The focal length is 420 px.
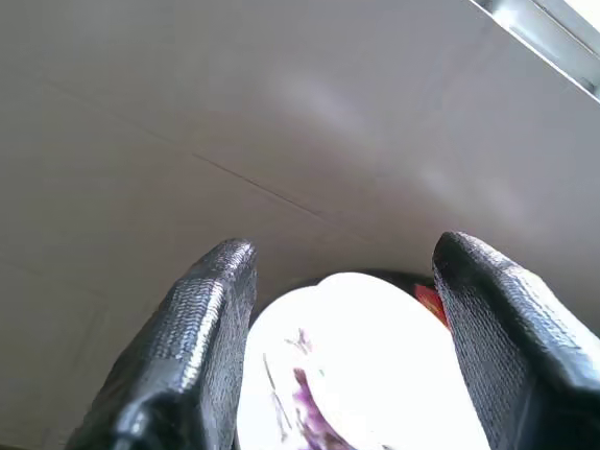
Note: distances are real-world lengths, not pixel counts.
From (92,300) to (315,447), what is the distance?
1.371 feet

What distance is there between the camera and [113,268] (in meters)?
0.515

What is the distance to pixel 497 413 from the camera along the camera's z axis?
0.070 metres

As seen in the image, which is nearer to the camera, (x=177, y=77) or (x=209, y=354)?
(x=209, y=354)

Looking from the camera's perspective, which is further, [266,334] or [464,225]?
[464,225]

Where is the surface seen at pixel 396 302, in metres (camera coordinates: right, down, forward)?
(0.075, 0.060, 0.329)

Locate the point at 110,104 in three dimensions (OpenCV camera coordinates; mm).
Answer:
(-171, -108, 381)

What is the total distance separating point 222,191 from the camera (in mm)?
445

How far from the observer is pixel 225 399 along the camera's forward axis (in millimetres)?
71

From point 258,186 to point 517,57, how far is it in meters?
0.269

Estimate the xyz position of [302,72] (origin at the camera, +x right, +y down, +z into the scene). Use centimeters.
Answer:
(0.2, -13.2, 36.4)

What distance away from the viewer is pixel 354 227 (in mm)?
480

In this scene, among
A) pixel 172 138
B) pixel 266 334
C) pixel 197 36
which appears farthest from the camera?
pixel 172 138

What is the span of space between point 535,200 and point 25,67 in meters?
0.519

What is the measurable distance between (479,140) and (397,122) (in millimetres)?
88

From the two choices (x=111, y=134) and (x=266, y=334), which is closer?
(x=266, y=334)

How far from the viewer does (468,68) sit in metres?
0.367

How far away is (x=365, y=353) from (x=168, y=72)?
0.282 meters

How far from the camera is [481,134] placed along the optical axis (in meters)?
0.408

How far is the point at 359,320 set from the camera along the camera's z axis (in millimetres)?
315

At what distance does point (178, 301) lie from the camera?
0.070 meters

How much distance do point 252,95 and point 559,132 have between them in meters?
0.304

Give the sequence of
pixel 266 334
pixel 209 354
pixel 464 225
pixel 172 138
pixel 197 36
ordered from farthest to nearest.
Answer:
pixel 464 225 > pixel 172 138 > pixel 197 36 > pixel 266 334 > pixel 209 354
